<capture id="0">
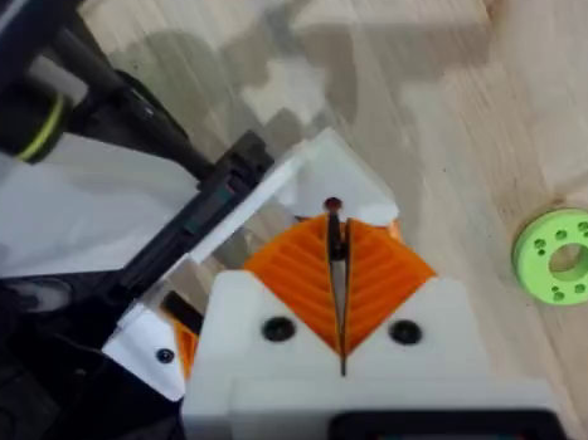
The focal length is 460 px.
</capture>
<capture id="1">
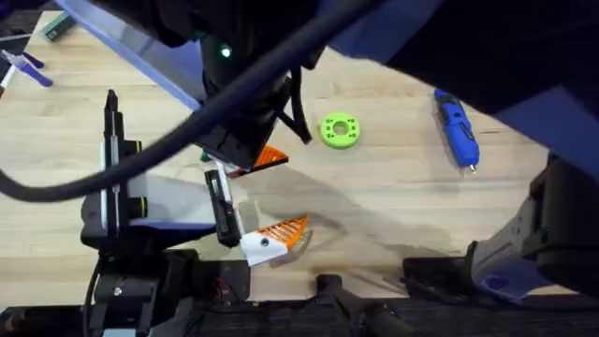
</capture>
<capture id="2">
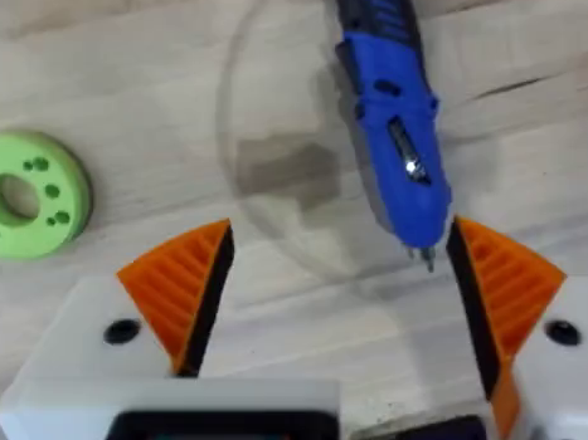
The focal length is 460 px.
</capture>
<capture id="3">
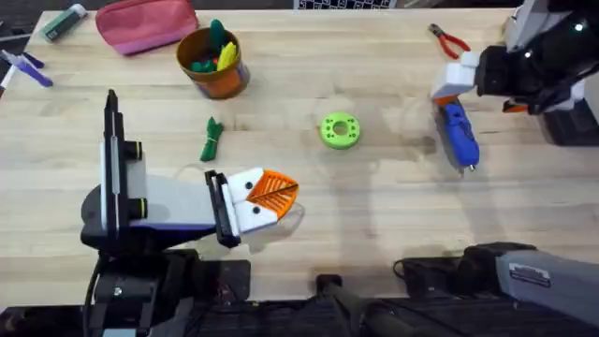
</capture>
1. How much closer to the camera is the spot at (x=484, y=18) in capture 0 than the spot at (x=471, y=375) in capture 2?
54 mm
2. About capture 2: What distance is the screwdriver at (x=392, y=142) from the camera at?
294 mm
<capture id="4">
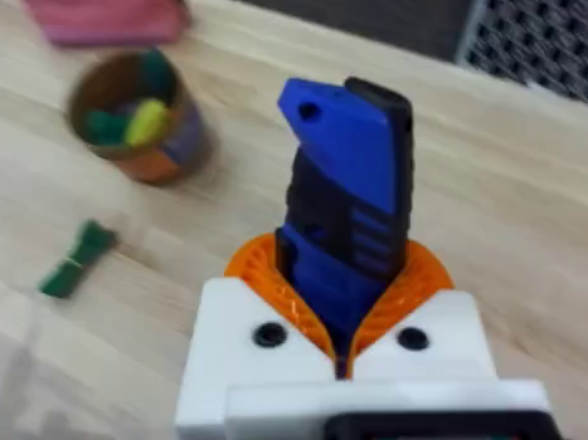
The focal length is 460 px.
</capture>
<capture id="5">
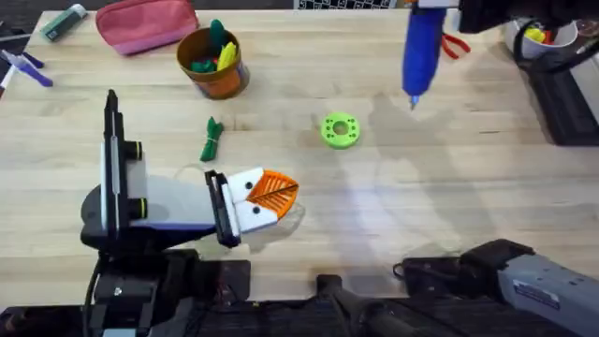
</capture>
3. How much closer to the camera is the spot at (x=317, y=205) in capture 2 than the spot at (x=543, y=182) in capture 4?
163 mm
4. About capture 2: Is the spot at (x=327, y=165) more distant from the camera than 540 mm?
No
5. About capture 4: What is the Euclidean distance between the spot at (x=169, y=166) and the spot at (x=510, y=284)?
412 mm
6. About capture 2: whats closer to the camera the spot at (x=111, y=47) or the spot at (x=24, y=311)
The spot at (x=111, y=47)
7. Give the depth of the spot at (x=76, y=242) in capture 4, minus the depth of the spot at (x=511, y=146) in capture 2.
250 mm
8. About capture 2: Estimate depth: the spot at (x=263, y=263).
366 mm
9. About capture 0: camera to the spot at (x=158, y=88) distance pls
389 mm
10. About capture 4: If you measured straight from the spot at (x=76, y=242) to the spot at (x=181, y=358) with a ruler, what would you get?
205 mm
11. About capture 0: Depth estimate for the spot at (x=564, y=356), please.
441 mm
